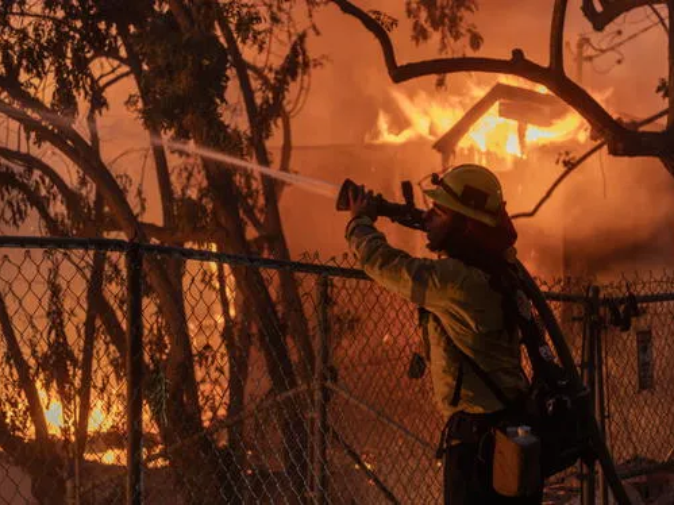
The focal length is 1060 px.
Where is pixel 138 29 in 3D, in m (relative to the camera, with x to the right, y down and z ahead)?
(-2.53, -2.85, 13.49)

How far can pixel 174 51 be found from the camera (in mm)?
12404

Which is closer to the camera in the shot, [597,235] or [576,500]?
[576,500]

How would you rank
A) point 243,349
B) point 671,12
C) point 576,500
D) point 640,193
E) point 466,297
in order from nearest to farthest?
point 466,297
point 576,500
point 671,12
point 243,349
point 640,193

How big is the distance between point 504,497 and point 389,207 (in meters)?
1.18

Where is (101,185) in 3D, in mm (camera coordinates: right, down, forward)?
(-2858, -813, 12888)

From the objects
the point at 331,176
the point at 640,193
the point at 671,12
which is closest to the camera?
the point at 671,12

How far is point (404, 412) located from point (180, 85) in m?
7.22

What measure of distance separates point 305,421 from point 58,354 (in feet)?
26.8

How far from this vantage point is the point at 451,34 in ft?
47.2

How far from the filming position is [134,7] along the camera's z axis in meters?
13.6

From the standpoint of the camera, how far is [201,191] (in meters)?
13.5

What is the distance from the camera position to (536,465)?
380 cm

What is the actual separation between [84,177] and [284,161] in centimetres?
338

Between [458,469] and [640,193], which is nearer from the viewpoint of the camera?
[458,469]

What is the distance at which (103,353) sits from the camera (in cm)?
1567

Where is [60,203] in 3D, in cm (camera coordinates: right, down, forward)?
(-380, -68, 1457)

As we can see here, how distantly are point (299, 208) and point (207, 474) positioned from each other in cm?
1327

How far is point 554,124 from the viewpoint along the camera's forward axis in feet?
66.2

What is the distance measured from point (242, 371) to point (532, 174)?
9.39 meters

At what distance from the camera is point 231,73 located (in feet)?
47.8

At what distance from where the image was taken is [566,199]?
68.5ft

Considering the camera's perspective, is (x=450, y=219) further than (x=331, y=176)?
No
